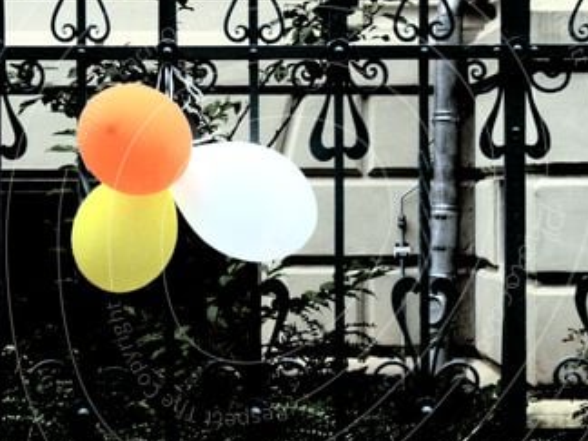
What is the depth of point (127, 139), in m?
3.004
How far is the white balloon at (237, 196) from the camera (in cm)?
309.6
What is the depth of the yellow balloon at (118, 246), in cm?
311.5
